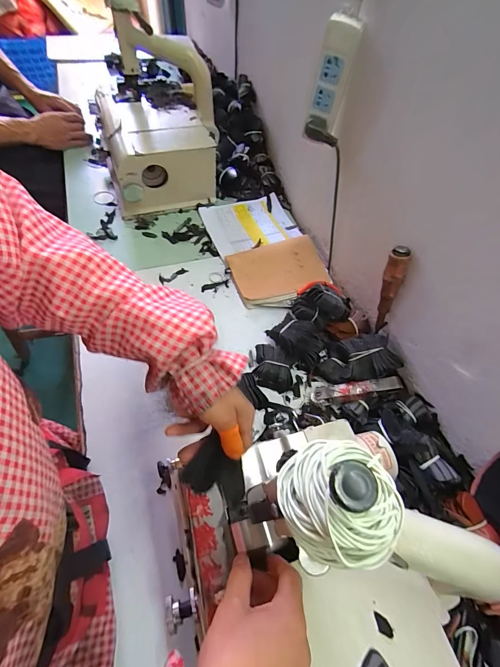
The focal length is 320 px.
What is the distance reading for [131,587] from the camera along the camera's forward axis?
42.1 centimetres

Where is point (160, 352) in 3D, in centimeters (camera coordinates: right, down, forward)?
(-8.2, 1.7, 29.1)

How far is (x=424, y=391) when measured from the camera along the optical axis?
0.528 meters

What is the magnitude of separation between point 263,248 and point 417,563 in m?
0.608

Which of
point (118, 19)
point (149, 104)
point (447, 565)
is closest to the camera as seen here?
point (447, 565)

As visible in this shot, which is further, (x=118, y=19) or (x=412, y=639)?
(x=118, y=19)

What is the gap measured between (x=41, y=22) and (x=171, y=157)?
2185 millimetres

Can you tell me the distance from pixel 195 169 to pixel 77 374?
51.8 centimetres

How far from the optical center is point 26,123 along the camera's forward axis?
757 mm

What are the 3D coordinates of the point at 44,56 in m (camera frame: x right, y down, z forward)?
(-1.316, -1.772, 2.021)

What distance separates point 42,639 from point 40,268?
1.052 feet

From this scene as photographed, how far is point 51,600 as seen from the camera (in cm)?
27.5

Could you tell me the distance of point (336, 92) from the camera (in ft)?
1.778

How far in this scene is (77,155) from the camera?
84.1cm

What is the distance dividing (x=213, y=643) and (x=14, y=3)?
2940 mm

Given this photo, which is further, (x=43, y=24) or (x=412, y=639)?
(x=43, y=24)

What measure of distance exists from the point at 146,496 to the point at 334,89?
0.720 m

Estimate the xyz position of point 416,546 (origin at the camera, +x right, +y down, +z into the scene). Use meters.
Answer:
(0.123, 0.157, 0.233)

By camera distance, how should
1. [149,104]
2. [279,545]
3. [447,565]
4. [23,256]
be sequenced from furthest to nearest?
1. [149,104]
2. [279,545]
3. [23,256]
4. [447,565]

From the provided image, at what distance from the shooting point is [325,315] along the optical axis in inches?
24.78

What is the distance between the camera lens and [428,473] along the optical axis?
452 mm

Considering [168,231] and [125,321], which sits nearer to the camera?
[125,321]

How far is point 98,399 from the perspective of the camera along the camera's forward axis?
0.532 m
